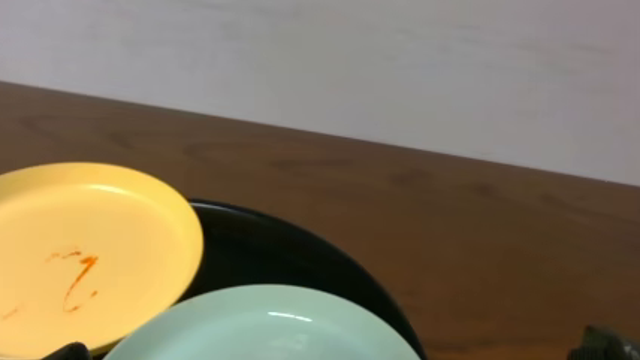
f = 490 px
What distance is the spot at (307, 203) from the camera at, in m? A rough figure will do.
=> 0.47
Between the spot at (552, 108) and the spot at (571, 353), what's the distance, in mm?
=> 528
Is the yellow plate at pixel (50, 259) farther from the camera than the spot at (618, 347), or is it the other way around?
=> yellow plate at pixel (50, 259)
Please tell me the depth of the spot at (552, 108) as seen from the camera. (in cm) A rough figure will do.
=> 56
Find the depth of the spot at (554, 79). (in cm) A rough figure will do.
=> 55
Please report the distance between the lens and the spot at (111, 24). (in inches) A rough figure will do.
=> 24
